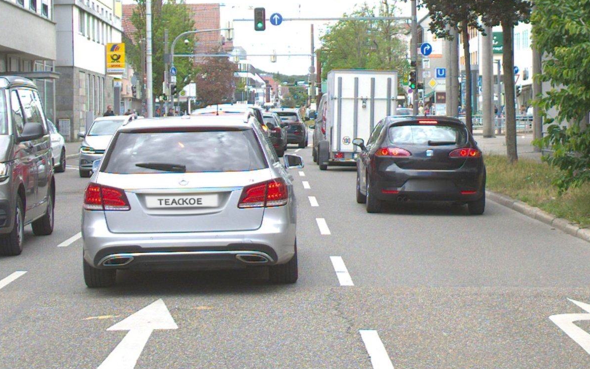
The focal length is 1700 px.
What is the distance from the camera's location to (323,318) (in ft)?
41.0

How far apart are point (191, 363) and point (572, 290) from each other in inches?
212

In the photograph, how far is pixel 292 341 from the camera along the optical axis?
36.8ft

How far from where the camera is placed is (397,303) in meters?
13.4

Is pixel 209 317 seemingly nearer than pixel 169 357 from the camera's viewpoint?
No

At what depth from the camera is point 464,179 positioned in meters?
24.1

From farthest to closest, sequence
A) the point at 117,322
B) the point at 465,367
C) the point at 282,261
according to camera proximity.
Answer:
the point at 282,261, the point at 117,322, the point at 465,367

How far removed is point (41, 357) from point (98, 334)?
1.26 m

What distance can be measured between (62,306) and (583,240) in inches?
339

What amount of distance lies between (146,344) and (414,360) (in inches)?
73.3

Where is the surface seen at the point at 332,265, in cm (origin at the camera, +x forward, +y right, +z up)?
(1672, 36, -79)

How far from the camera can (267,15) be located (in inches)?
3001

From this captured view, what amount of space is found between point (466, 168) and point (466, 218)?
716mm

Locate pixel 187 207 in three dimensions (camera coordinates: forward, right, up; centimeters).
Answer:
(1360, -85, -18)

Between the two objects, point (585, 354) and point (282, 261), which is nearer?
point (585, 354)

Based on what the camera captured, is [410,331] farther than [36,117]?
No

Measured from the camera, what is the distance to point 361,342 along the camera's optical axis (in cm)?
1119

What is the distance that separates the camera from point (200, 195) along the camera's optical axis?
13565 mm

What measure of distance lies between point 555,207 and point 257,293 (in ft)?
35.7

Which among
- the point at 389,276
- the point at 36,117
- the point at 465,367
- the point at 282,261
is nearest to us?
the point at 465,367

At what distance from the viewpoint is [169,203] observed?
13.6m

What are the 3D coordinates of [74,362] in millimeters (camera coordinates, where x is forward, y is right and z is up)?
(10264, -1325, -1062)

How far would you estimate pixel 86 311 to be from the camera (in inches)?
516
